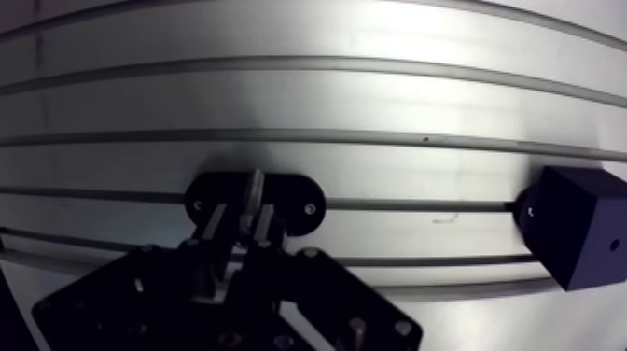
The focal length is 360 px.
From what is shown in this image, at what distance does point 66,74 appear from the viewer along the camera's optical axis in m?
0.23

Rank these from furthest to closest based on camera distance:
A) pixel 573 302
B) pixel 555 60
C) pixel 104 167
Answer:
pixel 573 302 > pixel 104 167 > pixel 555 60

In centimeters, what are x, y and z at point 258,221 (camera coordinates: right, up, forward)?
(-2.3, -1.6, 15.9)

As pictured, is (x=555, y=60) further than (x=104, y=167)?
No

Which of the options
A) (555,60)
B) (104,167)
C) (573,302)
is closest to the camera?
(555,60)

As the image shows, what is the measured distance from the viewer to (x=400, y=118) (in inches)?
9.31

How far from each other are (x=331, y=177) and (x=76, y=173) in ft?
0.71

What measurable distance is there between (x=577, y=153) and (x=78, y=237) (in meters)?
0.45

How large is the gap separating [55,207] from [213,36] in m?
0.22

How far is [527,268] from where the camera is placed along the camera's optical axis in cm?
27.8

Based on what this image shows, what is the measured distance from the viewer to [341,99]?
23.4 cm

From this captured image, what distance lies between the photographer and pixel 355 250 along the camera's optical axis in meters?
0.27

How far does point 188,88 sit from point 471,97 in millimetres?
199

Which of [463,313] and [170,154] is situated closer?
[170,154]

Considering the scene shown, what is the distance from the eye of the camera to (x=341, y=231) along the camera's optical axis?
0.27 m

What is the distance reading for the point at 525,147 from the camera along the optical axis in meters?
0.24

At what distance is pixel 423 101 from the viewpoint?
23.2cm

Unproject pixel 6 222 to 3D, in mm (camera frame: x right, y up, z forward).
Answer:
(-331, -41, 283)

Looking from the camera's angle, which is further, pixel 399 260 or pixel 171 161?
pixel 399 260

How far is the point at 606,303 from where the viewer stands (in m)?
0.28

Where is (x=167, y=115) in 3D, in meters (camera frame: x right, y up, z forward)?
(-0.103, 0.051, 0.242)

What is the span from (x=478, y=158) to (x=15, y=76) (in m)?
0.40

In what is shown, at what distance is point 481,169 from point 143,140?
10.17 inches
